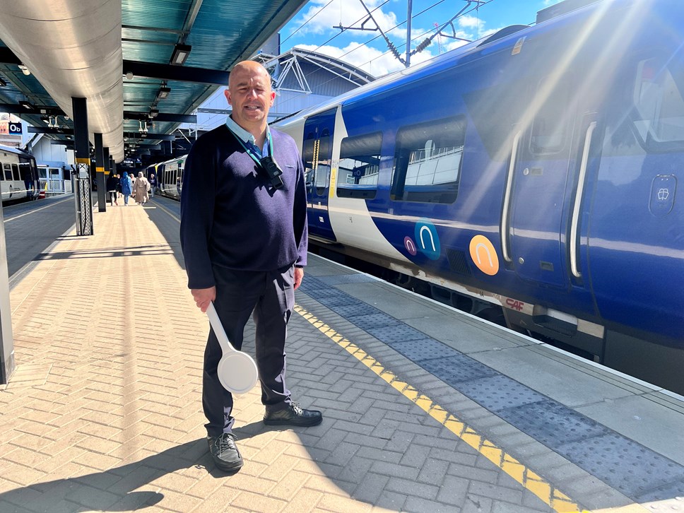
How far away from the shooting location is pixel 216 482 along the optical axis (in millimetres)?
2391

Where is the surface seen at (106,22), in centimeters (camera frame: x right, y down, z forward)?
(-309, -307, 639)

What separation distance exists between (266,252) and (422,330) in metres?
2.63

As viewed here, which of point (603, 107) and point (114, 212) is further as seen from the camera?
point (114, 212)

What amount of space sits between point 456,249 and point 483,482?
2.88 m

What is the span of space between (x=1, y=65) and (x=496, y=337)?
44.7 ft

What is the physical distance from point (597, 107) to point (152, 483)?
372 cm

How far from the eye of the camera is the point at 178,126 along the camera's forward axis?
28.0 metres

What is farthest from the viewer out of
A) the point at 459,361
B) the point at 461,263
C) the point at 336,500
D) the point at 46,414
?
the point at 461,263

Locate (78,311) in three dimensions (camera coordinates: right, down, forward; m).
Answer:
(-2.90, 0.60, 5.36)

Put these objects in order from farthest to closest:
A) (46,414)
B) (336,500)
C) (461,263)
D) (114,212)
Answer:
(114,212), (461,263), (46,414), (336,500)

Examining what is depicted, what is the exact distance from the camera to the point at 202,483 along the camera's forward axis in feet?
7.80

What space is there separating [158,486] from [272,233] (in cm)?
135

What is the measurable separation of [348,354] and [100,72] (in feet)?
26.0

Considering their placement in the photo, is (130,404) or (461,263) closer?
(130,404)

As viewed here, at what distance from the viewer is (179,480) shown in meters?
2.40

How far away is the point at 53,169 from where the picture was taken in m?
50.9

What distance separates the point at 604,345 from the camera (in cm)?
375

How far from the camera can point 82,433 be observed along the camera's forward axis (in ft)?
9.25

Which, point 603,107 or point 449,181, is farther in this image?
point 449,181

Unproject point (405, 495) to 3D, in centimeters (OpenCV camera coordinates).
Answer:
(31, 114, 232)

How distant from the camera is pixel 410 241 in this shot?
5.82 m

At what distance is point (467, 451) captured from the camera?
2.68 meters
